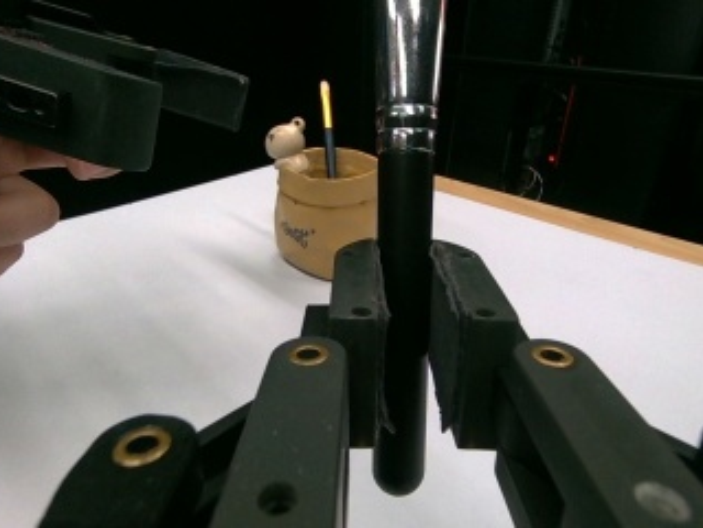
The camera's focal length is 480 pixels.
Prompt: Pick the farther one: the spot at (510,56) or the spot at (99,249). Reply in plain English.
Response: That would be the spot at (510,56).

Prompt: Work out how far the spot at (466,320) is from the camera's viewpoint. A rough figure will do. Reply in plain English.
Response: It's roughly 74 millimeters from the lens.

Prompt: What depth would a depth sensor at the camera report for the cup near (324,214)? A rough figure will do. Reply in plain English.
Response: The cup near (324,214) sits about 321 millimeters away.

Prompt: Please tell me whether the spot at (137,355) or the spot at (42,161) is farther from the camera. Reply in plain English.
Response: That would be the spot at (137,355).

Prompt: What's the z-distance of the spot at (332,344) from the camera? A rough figure will do. Reply in plain English.
Response: It's roughly 73 millimeters from the lens.

Prompt: What depth does the camera see the spot at (495,364) at? A rough figure will do. Reply in plain English.
Response: It's 75 millimeters away.

Prompt: How far is the cup near (324,214) located from the spot at (99,249)? A rough figure will do. Reply in plain English.
Response: 196 millimeters or so.

